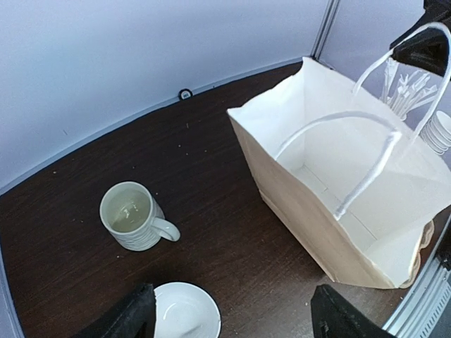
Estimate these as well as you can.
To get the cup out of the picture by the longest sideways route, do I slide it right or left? right
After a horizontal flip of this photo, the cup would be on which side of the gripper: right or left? right
